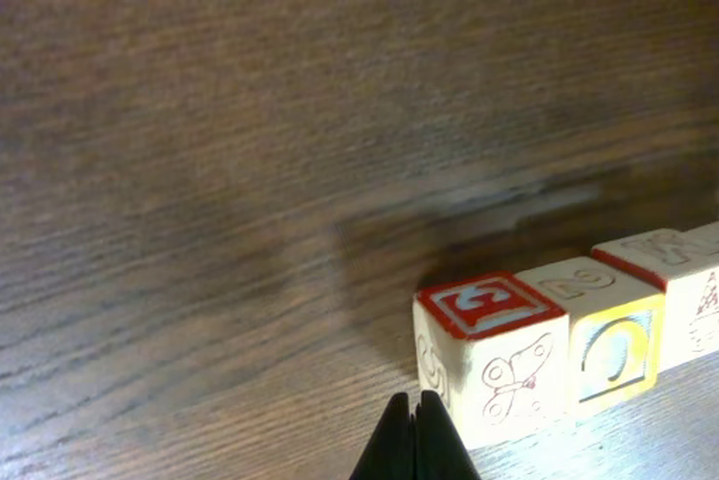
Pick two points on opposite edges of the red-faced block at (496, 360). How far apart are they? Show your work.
Real span: about 4.1 cm
Edge pixels: (477, 278), (514, 437)
Apparent span = sqrt((514 - 477)^2 + (437 - 278)^2) = 163 px
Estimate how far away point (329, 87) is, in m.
0.10
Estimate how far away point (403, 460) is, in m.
0.07
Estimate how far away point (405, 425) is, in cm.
7.8
